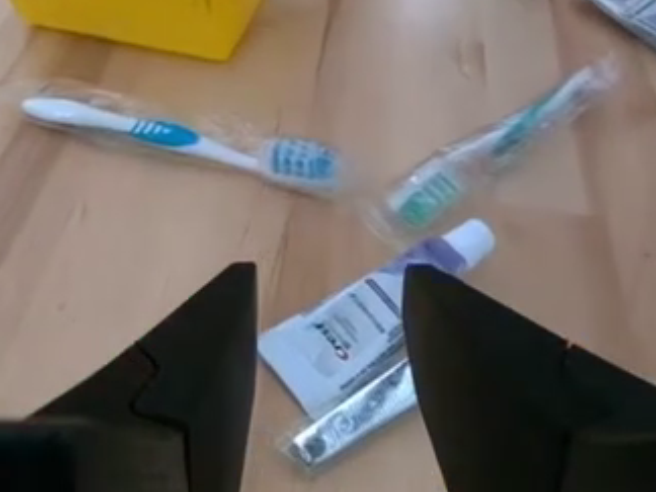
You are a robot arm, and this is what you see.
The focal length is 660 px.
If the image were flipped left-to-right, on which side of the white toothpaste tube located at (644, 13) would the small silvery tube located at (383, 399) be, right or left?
right

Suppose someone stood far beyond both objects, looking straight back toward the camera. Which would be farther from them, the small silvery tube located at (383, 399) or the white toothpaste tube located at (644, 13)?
the small silvery tube

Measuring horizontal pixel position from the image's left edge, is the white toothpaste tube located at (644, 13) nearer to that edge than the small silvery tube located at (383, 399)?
no

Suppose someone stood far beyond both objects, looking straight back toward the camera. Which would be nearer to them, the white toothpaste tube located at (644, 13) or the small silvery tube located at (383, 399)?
the white toothpaste tube

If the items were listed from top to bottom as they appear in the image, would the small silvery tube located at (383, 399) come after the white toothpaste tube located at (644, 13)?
yes

